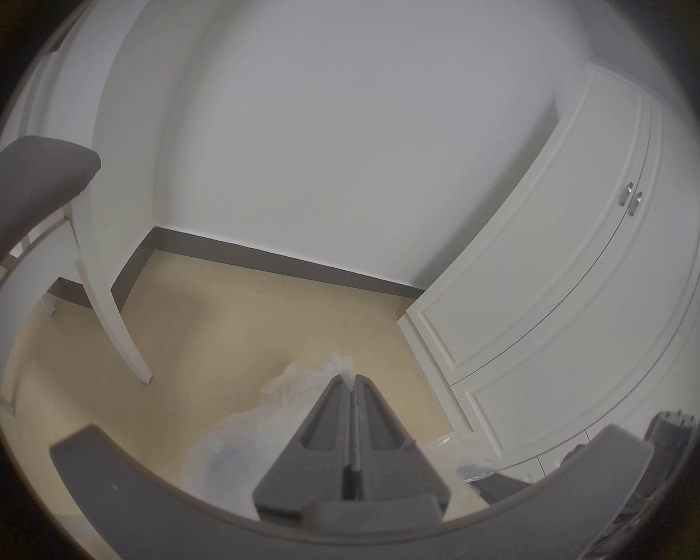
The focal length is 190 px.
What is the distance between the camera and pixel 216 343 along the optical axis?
41.3cm

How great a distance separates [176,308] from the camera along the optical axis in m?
0.402

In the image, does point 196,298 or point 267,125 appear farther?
point 196,298

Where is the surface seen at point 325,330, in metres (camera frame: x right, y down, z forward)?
(-0.085, 0.180, 0.665)

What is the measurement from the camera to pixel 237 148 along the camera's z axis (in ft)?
1.292

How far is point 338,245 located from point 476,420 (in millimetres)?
864

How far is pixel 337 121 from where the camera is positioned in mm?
428

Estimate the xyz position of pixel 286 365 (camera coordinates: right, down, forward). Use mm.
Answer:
(-176, 238, 486)

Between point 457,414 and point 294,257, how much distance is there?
0.901 m

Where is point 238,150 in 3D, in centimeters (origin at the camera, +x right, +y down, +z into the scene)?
(-29.4, -34.7, 39.7)

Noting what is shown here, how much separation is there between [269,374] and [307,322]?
238 mm

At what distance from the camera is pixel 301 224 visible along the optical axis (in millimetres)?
628

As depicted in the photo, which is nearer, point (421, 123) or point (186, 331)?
point (186, 331)

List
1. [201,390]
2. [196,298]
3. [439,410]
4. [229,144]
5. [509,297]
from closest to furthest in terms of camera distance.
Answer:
[201,390] → [229,144] → [196,298] → [509,297] → [439,410]

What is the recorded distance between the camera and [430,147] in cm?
55.3

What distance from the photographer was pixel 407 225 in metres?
0.786

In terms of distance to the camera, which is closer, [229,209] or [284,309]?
[229,209]

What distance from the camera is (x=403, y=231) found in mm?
807

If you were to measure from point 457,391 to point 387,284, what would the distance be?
0.634 metres

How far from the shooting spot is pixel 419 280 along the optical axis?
1.138m

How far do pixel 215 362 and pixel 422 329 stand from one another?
0.782 meters

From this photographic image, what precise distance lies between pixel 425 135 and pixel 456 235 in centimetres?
59.8

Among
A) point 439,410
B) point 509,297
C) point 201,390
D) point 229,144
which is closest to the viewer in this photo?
point 201,390
